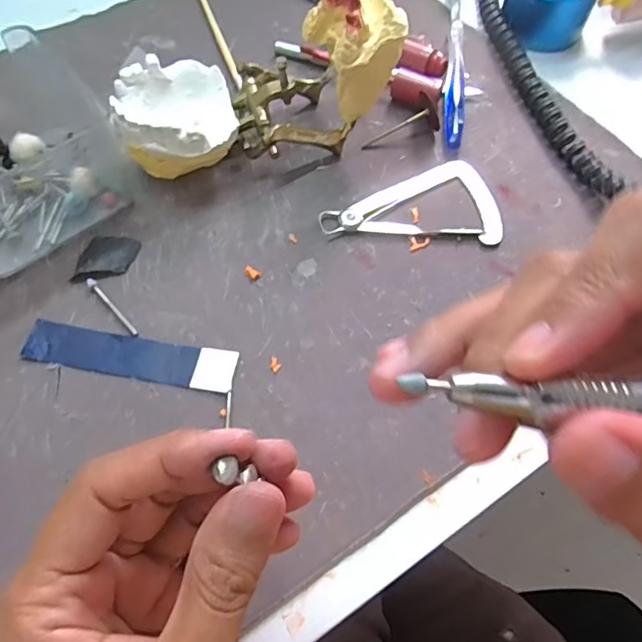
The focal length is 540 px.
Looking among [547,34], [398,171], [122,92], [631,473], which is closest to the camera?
[631,473]

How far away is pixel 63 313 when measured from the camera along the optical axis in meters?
0.269

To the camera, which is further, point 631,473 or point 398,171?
point 398,171

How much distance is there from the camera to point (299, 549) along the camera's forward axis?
0.219 metres

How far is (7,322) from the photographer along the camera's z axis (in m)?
0.267

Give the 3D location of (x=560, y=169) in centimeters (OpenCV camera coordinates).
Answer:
(14.2, -9.0, 31.7)

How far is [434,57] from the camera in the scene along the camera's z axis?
34.1cm

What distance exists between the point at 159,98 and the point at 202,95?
0.078 feet

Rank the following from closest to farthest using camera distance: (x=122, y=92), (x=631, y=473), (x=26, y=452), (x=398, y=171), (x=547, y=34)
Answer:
(x=631, y=473) < (x=26, y=452) < (x=122, y=92) < (x=398, y=171) < (x=547, y=34)

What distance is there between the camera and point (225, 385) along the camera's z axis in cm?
25.1

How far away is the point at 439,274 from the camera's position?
28.3cm

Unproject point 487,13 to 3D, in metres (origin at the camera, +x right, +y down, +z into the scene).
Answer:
(0.118, -0.217, 0.379)

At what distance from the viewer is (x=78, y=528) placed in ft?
0.473

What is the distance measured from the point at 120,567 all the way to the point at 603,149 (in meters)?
0.334

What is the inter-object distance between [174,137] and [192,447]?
0.187 meters

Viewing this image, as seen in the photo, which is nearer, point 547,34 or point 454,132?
point 454,132

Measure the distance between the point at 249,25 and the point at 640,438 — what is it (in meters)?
0.381

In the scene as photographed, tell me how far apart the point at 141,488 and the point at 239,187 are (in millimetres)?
207

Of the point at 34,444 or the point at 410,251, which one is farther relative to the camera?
the point at 410,251

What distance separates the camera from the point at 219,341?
0.264 metres

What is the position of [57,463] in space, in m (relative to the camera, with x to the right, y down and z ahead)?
(-0.116, 0.063, 0.236)

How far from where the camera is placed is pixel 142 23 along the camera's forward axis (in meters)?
0.382
